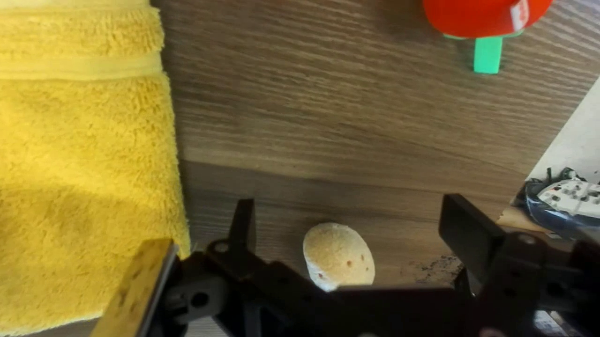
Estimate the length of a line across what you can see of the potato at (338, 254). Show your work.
Physical span ≈ 4.2 cm
Edge pixels: (305, 260), (370, 250)
Span in pixels = √((370 - 305)² + (260 - 250)²) = 66 px
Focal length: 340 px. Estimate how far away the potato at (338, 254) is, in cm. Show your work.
Distance = focal length · physical span / span in pixels = 340 · 4.2 / 66 = 21.6 cm
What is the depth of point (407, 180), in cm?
21.0
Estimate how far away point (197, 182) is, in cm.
18.5
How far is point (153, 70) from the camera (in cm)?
14.2
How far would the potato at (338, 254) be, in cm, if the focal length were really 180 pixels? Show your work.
Distance = focal length · physical span / span in pixels = 180 · 4.2 / 66 = 11.5 cm
